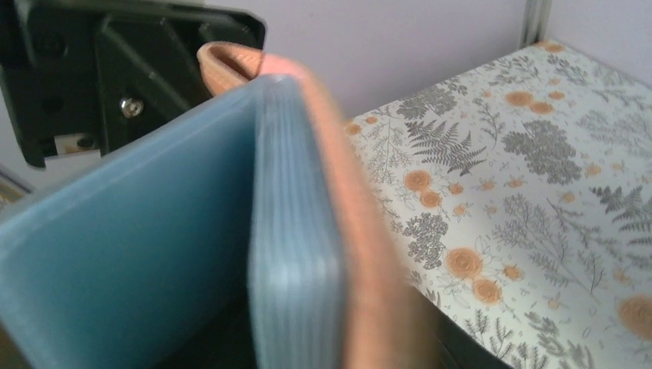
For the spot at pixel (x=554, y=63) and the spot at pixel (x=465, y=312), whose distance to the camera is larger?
The spot at pixel (x=554, y=63)

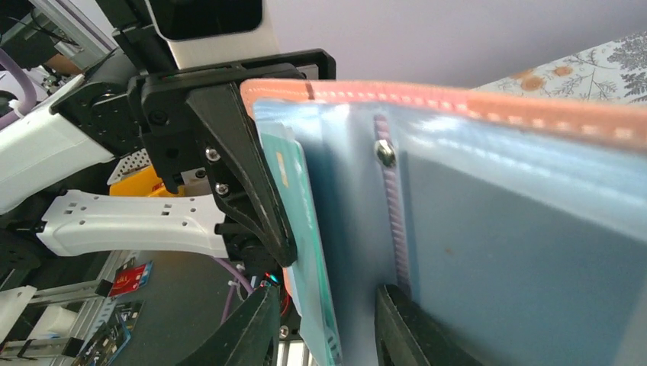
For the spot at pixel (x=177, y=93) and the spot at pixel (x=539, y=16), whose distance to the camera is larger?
The spot at pixel (x=539, y=16)

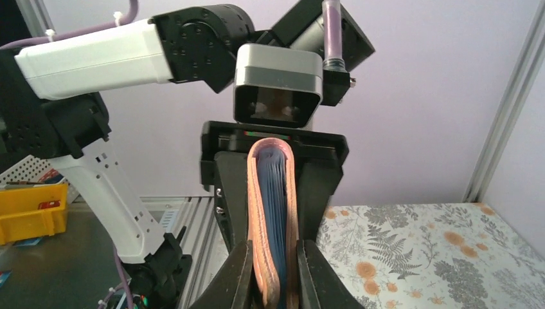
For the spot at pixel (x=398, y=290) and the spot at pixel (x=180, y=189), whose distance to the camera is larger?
The spot at pixel (x=180, y=189)

